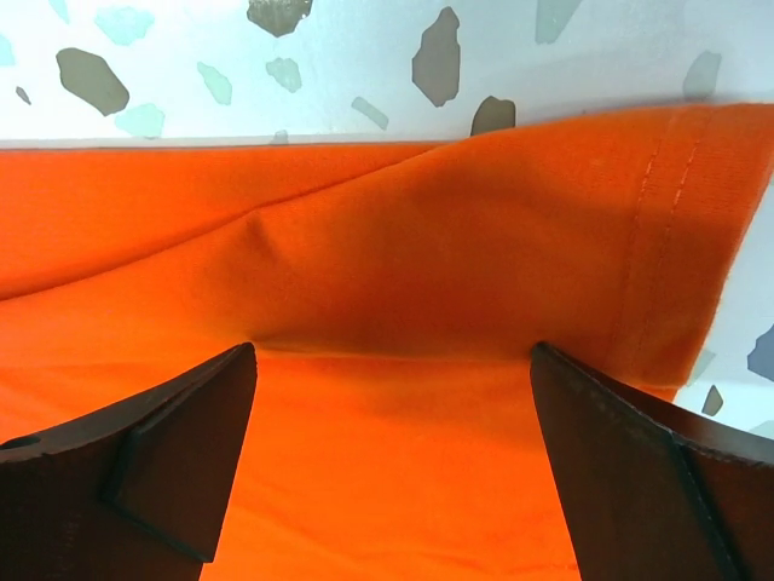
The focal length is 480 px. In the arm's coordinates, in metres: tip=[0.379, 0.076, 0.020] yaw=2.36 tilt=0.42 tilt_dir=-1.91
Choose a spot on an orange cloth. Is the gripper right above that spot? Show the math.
Orange cloth: at (393, 277)
Spot straight below the gripper: (393, 350)
Gap right in the image ≈ 0.000 m
Gap up in the image ≈ 0.027 m
Image right, in the arm's axes = (cos(yaw), sin(yaw)) = (cos(2.36), sin(2.36)) = (-0.710, 0.704)
Image up, in the arm's axes = (-sin(yaw), cos(yaw)) = (-0.704, -0.710)
Move = gap right × image right + gap up × image up = 0.000 × (-0.710, 0.704) + 0.027 × (-0.704, -0.710) = (-0.019, -0.019) m
New position = tip + move = (0.379, 0.076) + (-0.019, -0.019) = (0.360, 0.057) m
Distance to move = √((-0.019)² + (-0.019)²) = 0.027 m
Lined up (within 0.02 m)? 0.027 ≥ 0.02, so no
